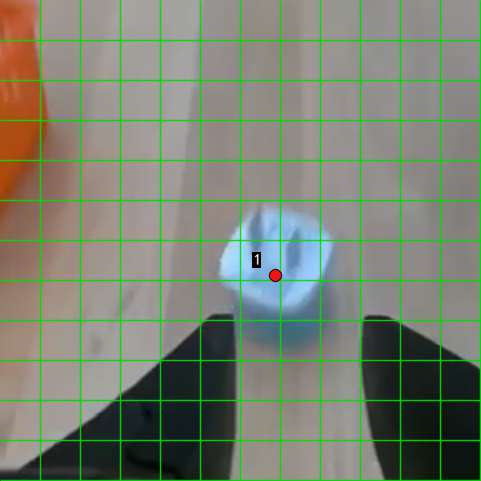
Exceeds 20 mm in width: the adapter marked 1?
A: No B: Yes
B
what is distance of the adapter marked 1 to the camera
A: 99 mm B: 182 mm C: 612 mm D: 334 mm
B
